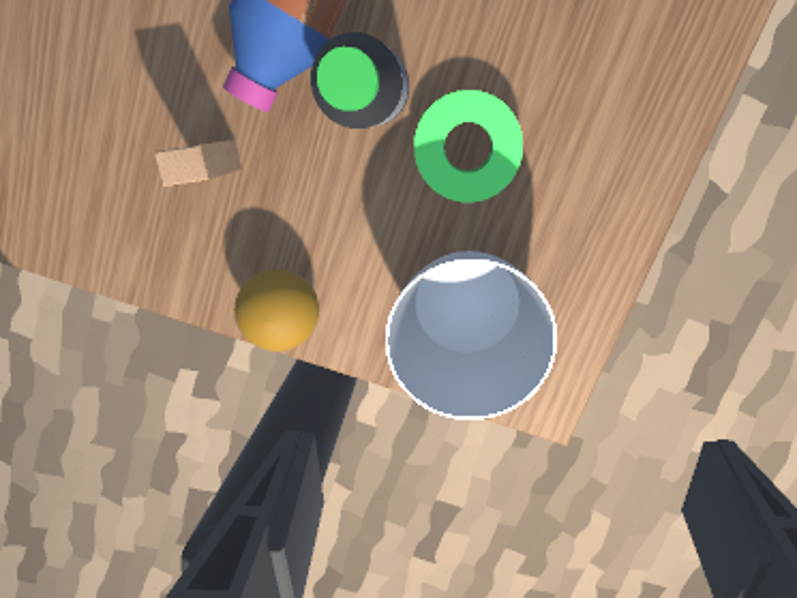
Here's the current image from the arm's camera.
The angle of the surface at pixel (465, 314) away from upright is 90 degrees.
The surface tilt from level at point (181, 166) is 0 degrees.
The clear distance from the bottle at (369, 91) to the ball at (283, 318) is 0.108 meters.
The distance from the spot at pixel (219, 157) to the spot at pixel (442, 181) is 0.141 meters.
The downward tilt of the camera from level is 72 degrees.
